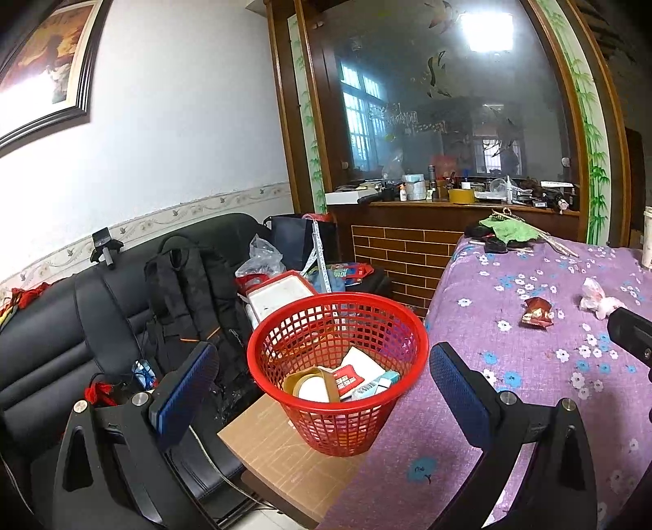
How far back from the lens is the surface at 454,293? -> It's roughly 394 mm from the lens.
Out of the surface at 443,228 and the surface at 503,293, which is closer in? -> Looks like the surface at 503,293.
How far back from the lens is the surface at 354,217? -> It's about 1211 mm away.
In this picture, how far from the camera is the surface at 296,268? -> 1122 mm, roughly.
